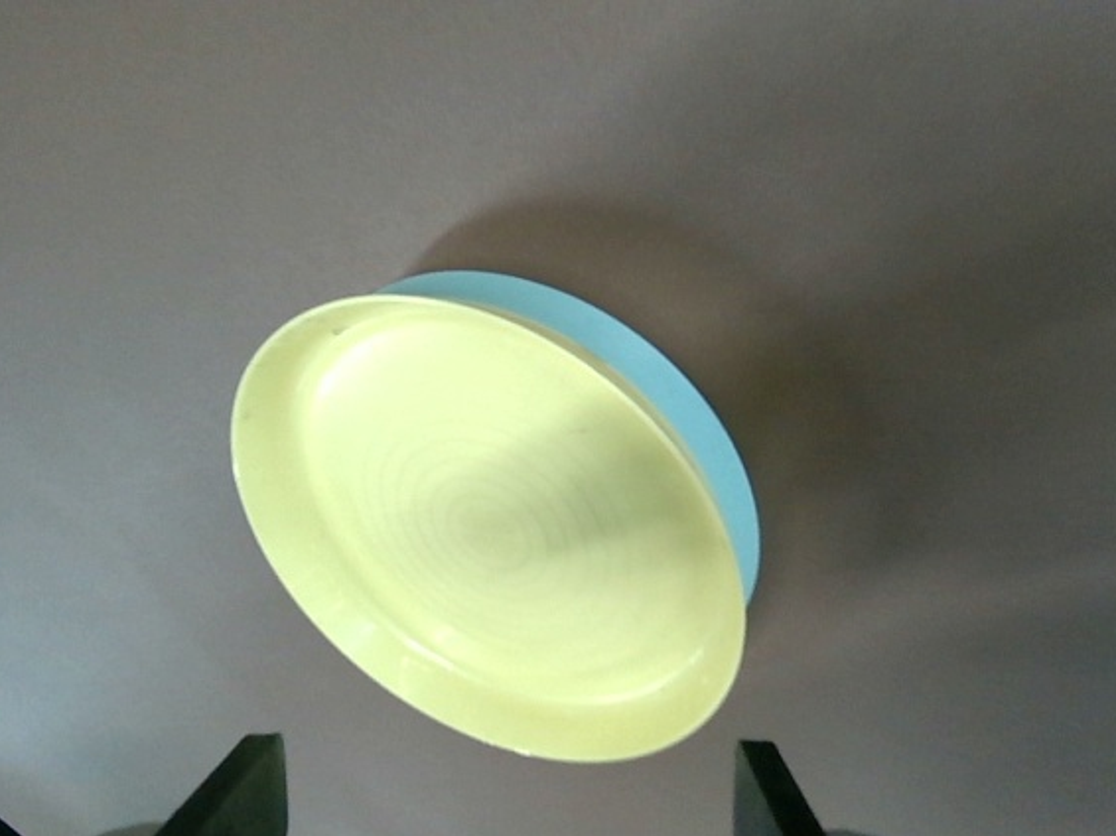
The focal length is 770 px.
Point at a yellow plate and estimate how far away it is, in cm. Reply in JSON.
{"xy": [491, 533], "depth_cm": 24.4}
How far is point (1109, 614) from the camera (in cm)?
21.1
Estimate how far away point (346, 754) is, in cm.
43.8
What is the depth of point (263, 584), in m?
0.382
